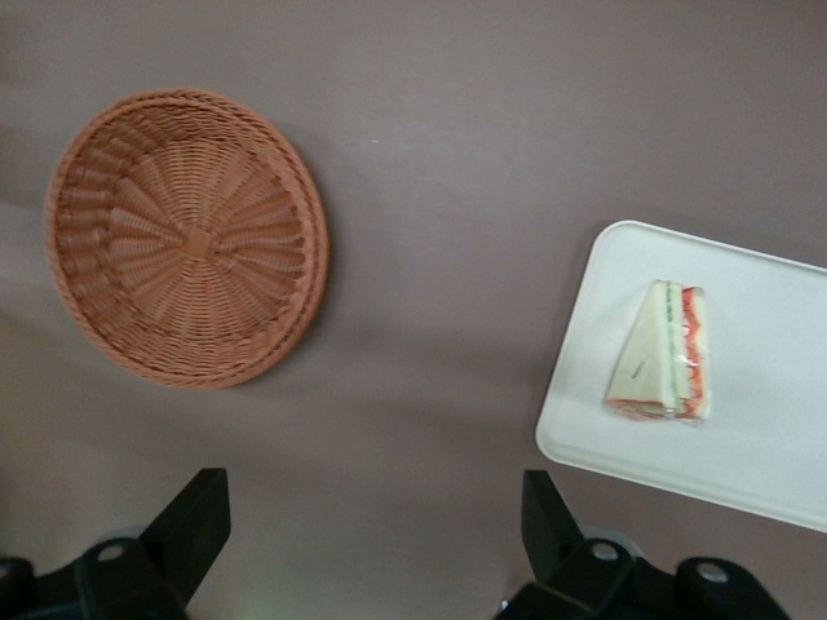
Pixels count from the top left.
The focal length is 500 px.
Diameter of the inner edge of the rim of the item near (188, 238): 27.4 centimetres
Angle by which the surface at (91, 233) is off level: 55°
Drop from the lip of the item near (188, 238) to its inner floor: 4.5 centimetres
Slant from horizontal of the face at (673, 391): 42°
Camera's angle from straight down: 10°
